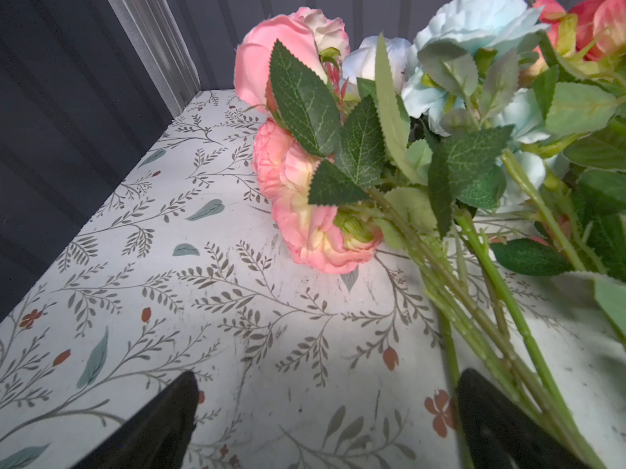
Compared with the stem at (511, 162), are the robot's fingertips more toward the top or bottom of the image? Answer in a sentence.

The robot's fingertips are closer to the bottom edge than the stem at (511, 162).

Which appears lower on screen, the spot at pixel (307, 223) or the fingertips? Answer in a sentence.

In the photo, the fingertips appear lower than the spot at pixel (307, 223).

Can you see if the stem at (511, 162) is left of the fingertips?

no

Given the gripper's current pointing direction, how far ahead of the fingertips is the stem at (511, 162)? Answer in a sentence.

The axial distance from the jaws to the stem at (511, 162) is 89 millimeters.

